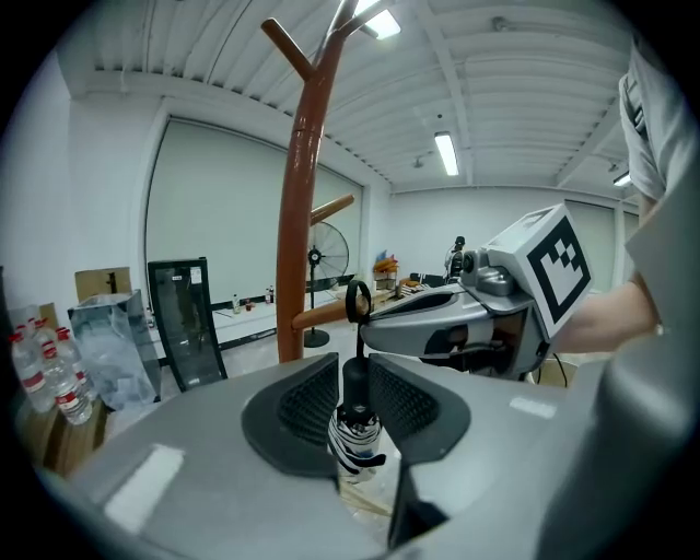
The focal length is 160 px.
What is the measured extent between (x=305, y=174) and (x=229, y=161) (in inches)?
88.60

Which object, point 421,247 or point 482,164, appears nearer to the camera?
point 482,164

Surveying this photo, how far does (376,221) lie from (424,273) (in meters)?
1.645

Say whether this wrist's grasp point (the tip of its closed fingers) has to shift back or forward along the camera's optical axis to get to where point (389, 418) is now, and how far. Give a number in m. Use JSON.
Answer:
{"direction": "back", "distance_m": 0.034}

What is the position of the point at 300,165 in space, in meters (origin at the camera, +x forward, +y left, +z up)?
(0.133, 0.049, 0.106)

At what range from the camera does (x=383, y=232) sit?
389.3 centimetres

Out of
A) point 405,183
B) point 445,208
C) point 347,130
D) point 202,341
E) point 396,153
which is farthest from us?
point 405,183

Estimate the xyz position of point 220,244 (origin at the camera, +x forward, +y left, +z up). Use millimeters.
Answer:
(1529, 1465, 384)

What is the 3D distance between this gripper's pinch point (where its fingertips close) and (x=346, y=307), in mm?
38

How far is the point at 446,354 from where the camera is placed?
0.106 m

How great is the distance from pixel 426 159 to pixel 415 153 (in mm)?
270

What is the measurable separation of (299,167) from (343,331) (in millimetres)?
2203

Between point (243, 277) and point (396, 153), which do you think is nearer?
point (243, 277)

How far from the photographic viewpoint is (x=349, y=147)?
2.386 meters

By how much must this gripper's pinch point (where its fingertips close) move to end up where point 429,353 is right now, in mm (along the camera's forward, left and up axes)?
(-1, -48, -2)

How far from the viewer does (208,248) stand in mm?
1433

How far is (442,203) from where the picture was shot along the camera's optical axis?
3251 millimetres

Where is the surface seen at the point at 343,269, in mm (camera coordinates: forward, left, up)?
(1857, 96, 106)

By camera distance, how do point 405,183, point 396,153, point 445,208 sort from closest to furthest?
point 396,153 → point 445,208 → point 405,183

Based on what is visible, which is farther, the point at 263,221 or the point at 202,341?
the point at 263,221

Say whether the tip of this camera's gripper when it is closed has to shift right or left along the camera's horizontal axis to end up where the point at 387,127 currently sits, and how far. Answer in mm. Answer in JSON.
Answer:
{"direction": "right", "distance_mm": 489}

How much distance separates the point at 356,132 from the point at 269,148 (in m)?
1.271

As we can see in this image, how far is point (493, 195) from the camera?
2.558 meters

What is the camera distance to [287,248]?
0.150 meters

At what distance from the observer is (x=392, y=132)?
193.0 cm

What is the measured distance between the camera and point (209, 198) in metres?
1.342

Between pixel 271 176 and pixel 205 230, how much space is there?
1083mm
